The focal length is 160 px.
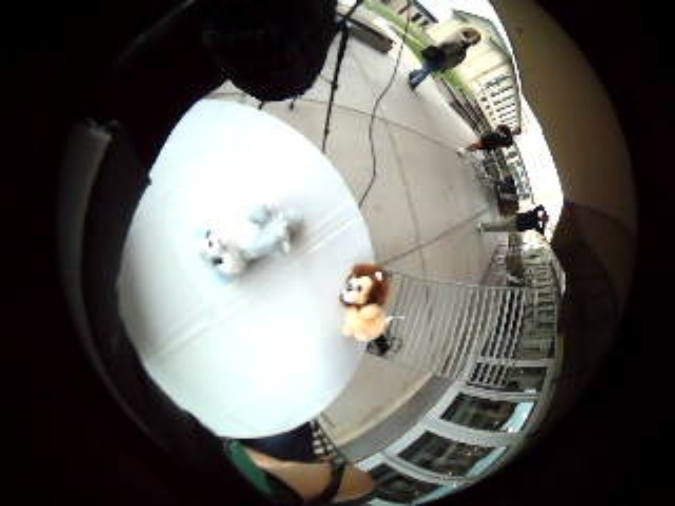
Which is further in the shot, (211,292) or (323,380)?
(323,380)

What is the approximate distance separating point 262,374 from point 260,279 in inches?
7.11

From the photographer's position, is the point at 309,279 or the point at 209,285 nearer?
the point at 209,285

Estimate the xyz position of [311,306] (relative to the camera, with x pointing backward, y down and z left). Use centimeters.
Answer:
(-26.7, 11.2, 5.6)

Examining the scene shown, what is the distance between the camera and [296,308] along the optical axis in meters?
0.25

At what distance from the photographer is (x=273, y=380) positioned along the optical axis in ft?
0.72

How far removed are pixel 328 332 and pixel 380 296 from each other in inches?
4.80

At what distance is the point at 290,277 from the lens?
0.828 feet

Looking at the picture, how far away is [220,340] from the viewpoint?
7.35 inches

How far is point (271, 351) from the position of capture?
226 millimetres

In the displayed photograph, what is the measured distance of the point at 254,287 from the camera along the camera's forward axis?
0.731 ft

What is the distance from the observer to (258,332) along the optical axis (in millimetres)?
220

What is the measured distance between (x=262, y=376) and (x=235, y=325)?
4.47 inches

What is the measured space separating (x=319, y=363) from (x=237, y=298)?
7.92 inches

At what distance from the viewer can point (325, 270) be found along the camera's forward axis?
28.4 centimetres

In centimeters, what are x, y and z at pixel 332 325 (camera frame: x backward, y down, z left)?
(-28.5, 15.8, 2.0)

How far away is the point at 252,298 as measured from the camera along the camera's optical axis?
220mm

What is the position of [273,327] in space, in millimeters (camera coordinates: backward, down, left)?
(-233, 141, 116)

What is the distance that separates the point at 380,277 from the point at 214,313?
0.29m

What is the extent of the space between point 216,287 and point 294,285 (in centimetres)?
12.5
